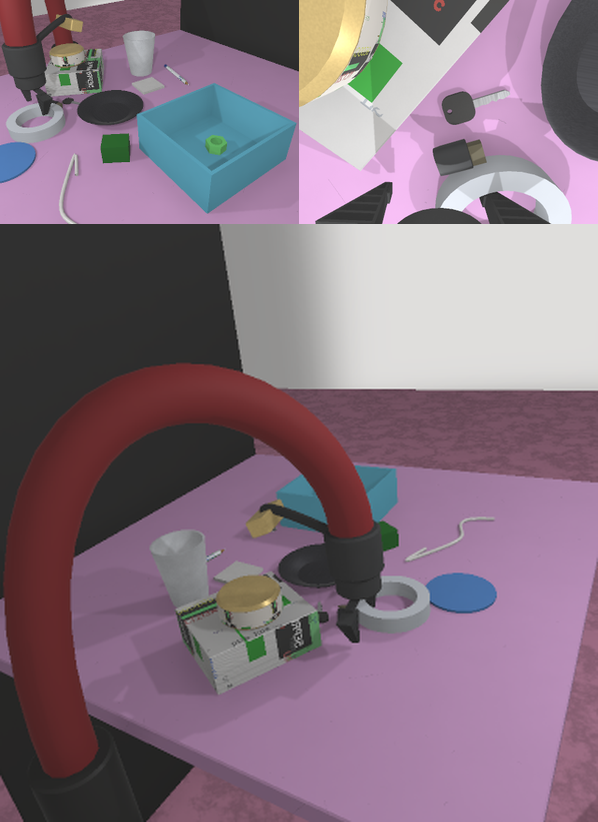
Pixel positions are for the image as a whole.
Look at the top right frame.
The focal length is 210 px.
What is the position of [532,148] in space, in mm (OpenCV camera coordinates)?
(69, 31, 179)

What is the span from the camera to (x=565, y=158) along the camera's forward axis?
18.4 centimetres

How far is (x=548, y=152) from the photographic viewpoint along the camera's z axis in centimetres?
18.1

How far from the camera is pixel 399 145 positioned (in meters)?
0.171

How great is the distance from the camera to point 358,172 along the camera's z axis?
0.580ft

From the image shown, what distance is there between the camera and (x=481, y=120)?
0.553 ft

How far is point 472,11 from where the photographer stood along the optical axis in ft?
0.295

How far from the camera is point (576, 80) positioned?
159 millimetres

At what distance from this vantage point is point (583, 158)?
18.4cm

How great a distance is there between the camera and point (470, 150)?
0.160 m

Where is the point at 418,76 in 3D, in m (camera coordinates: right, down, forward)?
(-0.014, -0.016, 0.096)

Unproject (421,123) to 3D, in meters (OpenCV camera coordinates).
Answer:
(-0.022, 0.010, 0.166)
